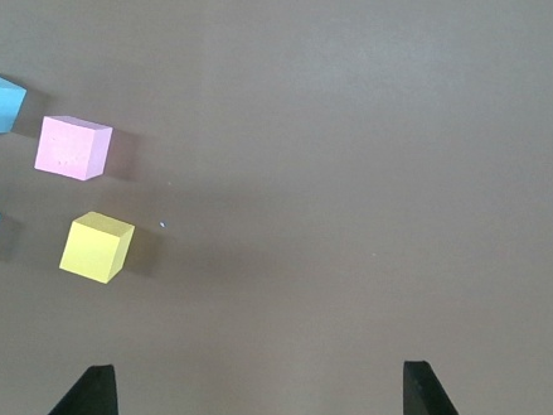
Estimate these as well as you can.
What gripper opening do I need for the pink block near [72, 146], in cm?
Just about 7.8 cm.
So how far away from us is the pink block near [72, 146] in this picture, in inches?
About 22.3 in from the camera.
